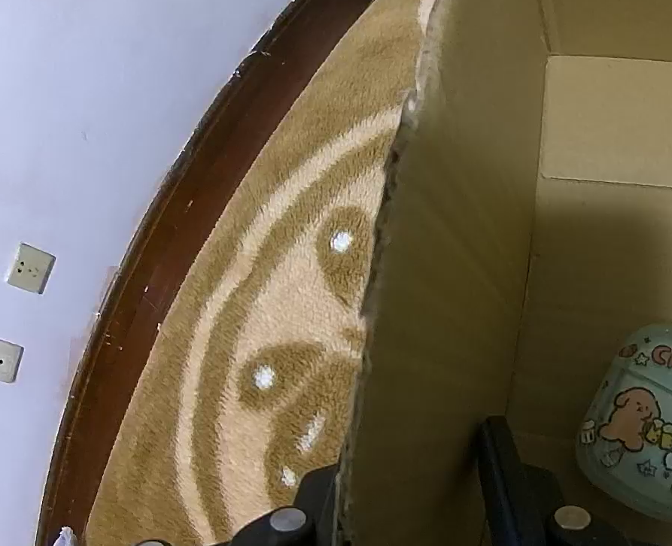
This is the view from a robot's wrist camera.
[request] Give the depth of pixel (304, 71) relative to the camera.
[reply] Maybe 42.1 in.
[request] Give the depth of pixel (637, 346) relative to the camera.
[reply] Maybe 4.4 in.
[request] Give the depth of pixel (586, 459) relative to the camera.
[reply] Maybe 4.3 in.
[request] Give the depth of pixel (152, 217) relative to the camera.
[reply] Maybe 38.6 in.
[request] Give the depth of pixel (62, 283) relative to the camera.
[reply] Maybe 34.2 in.
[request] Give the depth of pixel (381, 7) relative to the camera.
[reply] Maybe 11.8 in.
